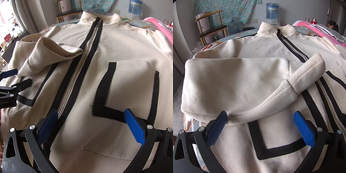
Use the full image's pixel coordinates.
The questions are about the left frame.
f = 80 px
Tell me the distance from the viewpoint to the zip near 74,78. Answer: The depth of the zip near 74,78 is 14.3 cm.
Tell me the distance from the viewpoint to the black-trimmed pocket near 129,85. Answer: The depth of the black-trimmed pocket near 129,85 is 11.2 cm.
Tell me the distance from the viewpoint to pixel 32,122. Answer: The depth of pixel 32,122 is 10.9 cm.
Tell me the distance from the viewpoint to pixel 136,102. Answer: The depth of pixel 136,102 is 10.9 cm.
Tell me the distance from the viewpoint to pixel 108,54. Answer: The depth of pixel 108,54 is 16.1 cm.
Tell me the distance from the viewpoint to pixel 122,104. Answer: The depth of pixel 122,104 is 10.7 cm.
